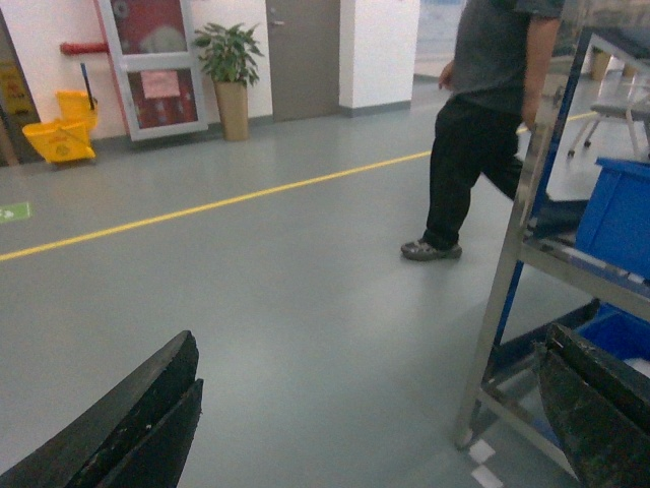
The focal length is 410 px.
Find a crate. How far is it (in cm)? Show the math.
Pixel: (612, 234)
Endpoints: (612, 160), (612, 263)
Size in the image = 263 - 160 = 103 px
Actual size ≈ 18.2 cm
Depth = focal length · actual size / size in the image = 410 · 18.2 / 103 = 72.4 cm
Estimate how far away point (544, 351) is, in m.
0.099
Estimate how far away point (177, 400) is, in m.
0.087
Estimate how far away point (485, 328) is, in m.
0.927
